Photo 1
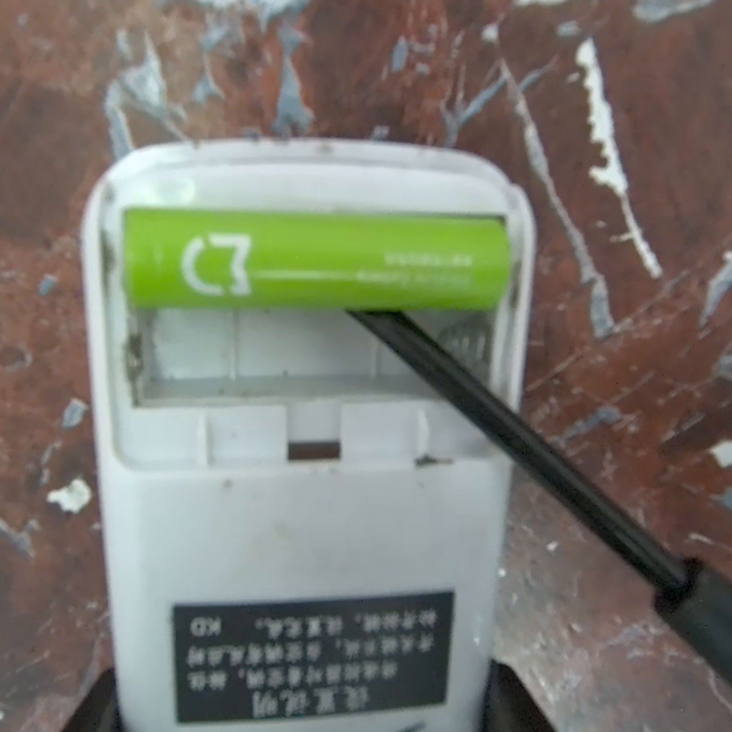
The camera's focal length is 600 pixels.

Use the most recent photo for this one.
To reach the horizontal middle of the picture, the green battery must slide right.
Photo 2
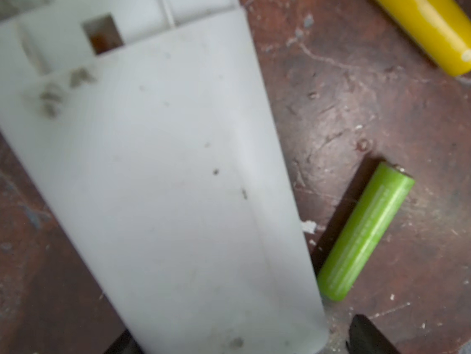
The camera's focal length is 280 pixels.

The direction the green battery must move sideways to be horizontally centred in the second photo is left.
